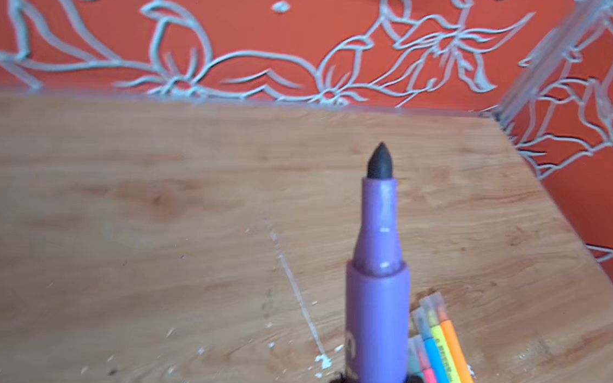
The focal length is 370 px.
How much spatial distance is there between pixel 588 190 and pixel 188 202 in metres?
0.735

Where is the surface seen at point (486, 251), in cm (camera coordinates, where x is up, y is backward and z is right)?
(-8.7, -53.2, 28.1)

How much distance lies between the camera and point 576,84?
2.196 feet

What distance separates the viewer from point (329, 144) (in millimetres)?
576

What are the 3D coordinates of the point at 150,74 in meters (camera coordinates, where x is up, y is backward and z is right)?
(0.149, -0.541, -0.205)

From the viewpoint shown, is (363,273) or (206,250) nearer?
(363,273)

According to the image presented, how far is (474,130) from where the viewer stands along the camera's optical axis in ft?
2.368

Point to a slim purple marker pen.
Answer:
(378,316)

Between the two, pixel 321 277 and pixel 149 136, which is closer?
pixel 321 277

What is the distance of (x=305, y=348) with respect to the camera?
0.386 meters

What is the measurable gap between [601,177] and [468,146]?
27.1 cm

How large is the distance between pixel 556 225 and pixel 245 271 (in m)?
0.562

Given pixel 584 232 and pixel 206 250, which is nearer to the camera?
pixel 206 250

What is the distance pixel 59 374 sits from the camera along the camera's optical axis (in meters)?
0.332

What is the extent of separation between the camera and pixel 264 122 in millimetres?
566

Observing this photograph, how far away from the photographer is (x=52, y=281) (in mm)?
372

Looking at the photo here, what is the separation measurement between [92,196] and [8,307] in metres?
0.117

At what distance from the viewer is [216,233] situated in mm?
440
